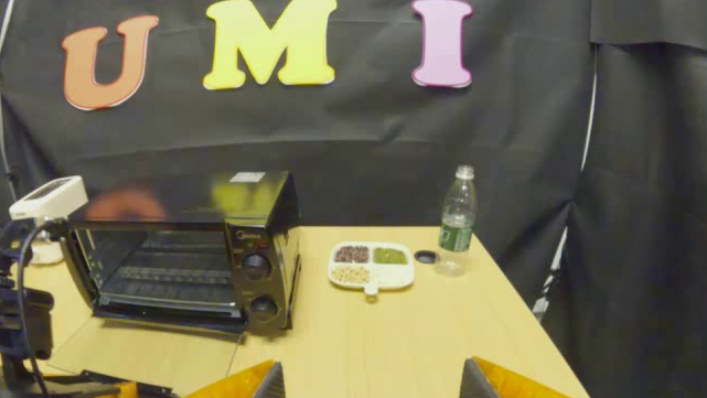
is the oven near (184, 262) behind the spot at (117, 370) depth-wise
Answer yes or no.
yes

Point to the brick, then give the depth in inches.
can't see any brick

